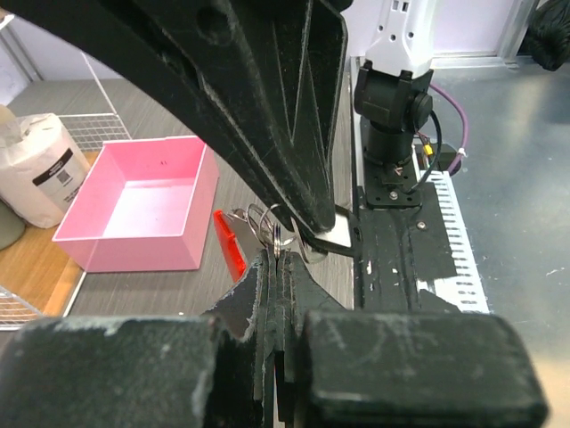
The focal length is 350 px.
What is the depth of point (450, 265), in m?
0.396
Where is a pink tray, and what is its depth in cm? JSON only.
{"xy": [137, 216], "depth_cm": 48.4}
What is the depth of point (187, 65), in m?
0.098
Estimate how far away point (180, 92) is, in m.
0.102
